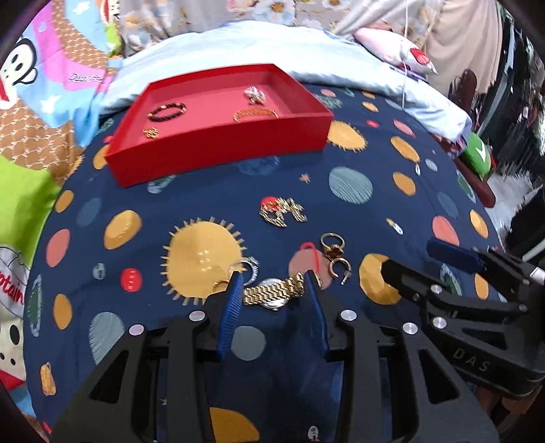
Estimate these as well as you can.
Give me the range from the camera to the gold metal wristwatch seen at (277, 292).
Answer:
14.2 centimetres
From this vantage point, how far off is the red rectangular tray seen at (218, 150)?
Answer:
19.2 centimetres
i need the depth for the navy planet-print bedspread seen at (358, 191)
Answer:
20.2 centimetres
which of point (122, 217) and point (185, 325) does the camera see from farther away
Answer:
point (122, 217)
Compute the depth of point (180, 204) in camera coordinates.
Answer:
18.0 centimetres
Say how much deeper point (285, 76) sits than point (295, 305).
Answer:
14.1 centimetres
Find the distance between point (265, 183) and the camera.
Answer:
19.7 centimetres
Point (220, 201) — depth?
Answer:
18.4 centimetres
